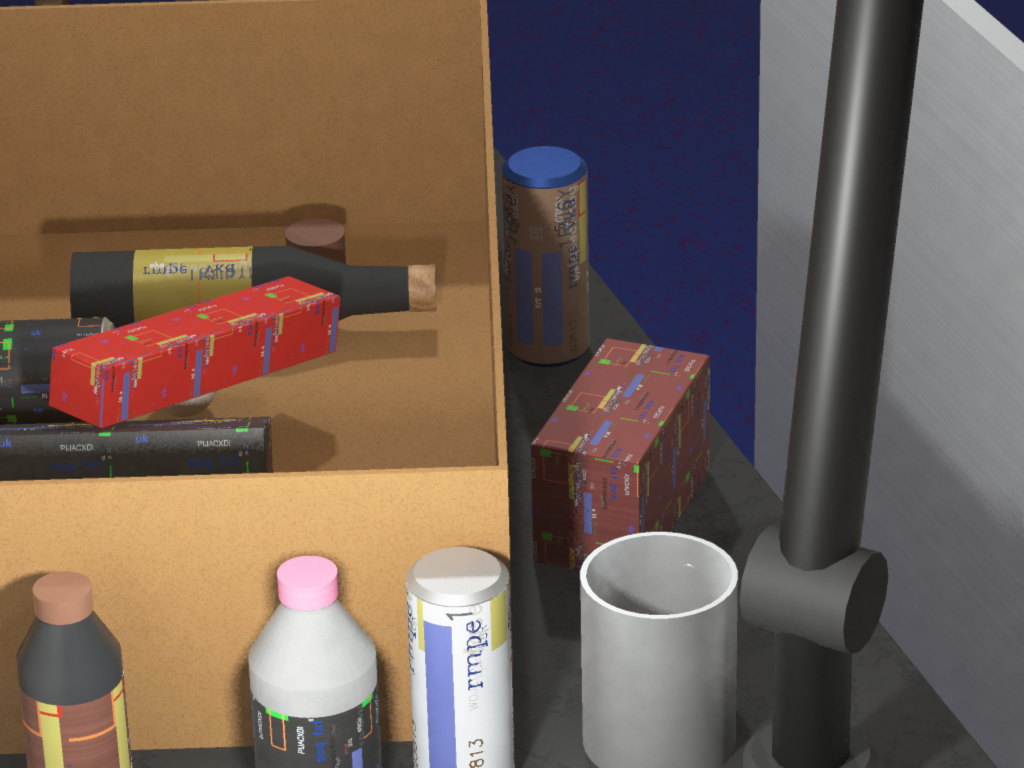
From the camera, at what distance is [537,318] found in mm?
2298

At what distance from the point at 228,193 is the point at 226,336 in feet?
1.063

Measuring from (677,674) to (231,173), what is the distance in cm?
69.3

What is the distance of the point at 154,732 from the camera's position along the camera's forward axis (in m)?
1.968

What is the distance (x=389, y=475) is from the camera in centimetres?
189.0

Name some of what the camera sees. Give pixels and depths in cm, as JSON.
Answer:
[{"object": "bottle", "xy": [71, 681], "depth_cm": 186.4}, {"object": "can", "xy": [546, 255], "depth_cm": 227.5}]

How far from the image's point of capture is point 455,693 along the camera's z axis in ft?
6.170

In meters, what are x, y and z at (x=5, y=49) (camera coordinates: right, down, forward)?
(-0.335, -0.221, 2.415)

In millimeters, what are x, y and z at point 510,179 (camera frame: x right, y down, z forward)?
(-1, -126, 2260)

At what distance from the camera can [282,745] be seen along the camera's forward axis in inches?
72.49

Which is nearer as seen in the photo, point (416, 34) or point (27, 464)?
point (27, 464)

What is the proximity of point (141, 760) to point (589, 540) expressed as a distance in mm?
302

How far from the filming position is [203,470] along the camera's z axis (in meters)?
2.082

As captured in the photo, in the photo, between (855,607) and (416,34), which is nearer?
(855,607)

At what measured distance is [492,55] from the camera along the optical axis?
414.6 cm

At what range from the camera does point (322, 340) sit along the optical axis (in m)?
2.239

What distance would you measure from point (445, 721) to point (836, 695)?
20.2 cm

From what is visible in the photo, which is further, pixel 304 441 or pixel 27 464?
pixel 304 441
